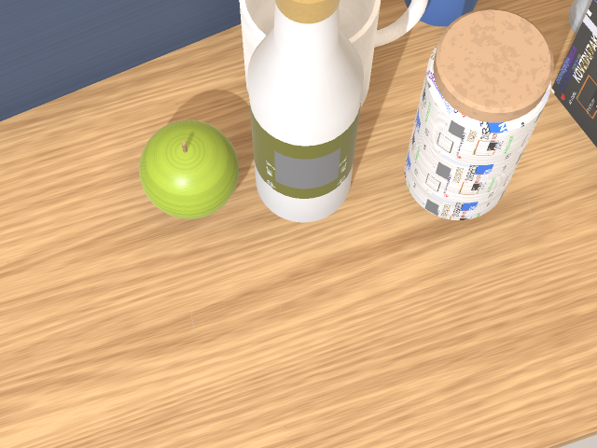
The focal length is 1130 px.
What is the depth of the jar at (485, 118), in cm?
61.8
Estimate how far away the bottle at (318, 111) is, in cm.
59.1
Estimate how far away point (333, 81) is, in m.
0.556
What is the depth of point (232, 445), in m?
0.655
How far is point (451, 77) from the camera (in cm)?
56.8
